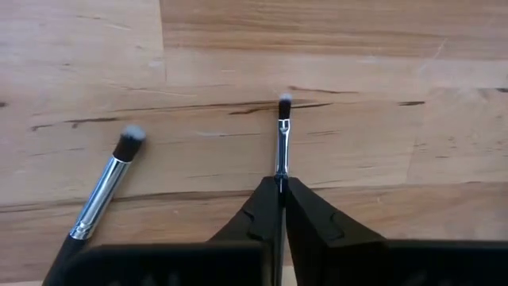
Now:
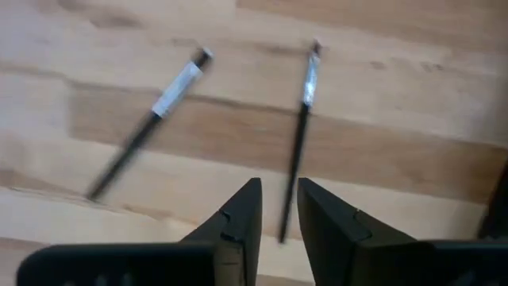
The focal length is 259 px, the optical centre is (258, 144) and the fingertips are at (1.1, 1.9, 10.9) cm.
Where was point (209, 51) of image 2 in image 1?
[140, 131]
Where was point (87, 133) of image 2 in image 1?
out of view
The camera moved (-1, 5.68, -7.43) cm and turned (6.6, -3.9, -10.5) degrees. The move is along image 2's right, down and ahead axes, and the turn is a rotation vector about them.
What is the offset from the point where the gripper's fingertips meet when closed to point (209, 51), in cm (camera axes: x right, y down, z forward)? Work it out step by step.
Match in image 1: (140, 131)
Lens distortion: small
Corrected for the turn = (140, 131) rotated by (-6.6, 3.9, 10.5) degrees = (162, 142)
Parallax in y = 142 − 51 = 91 px
Pixels from centre = 142 − 144 = -2 px
Depth = (focal length × move down − pixels from centre × move ahead) ÷ parallax = (259 × 5.68 − (-2) × (-7.43)) ÷ 91 = (1471.12 − 14.86) ÷ 91 = 1456.26 ÷ 91 = 16.0 cm
Right of the camera = (x − centre x) × depth ÷ focal length = (209 − 258) × 16.0 ÷ 259 = -3.0 cm
Down from the camera = (y − centre y) × depth ÷ focal length = (51 − 144) × 16.0 ÷ 259 = -5.7 cm
From the fingertips = (right, down, depth) − fingertips = (-3.0, -5.7, 16.0) − (1.1, 1.9, 10.9) = (-4.1, -7.6, 5.1) cm
If I closed now, would that point be between the fingertips? no
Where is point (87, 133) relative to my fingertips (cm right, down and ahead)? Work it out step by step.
Match in image 1: out of view, so can't triangulate
Depth ≈ 17.6 cm
Right of the camera ≈ -11.8 cm
Down from the camera ≈ -0.8 cm
From the fingertips = (right, down, depth) − fingertips = (-11.8, -0.8, 17.6) − (1.1, 1.9, 10.9) = (-12.9, -2.7, 6.7) cm
If I closed now, would that point be between the fingertips? no
